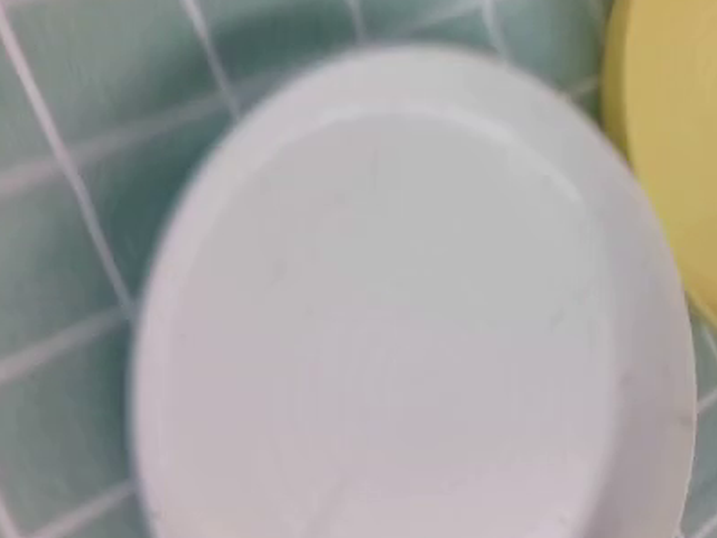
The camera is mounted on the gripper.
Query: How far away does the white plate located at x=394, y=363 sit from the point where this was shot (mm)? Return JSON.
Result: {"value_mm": 350}
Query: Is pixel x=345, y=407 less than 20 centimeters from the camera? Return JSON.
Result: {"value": false}
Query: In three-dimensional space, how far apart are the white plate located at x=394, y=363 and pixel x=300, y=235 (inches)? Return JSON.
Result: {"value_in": 2.1}
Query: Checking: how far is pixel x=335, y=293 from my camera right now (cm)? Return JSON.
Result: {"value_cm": 33.9}
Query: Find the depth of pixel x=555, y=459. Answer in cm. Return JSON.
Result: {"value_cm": 38.0}
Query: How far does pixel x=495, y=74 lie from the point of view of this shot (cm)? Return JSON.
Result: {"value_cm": 35.8}
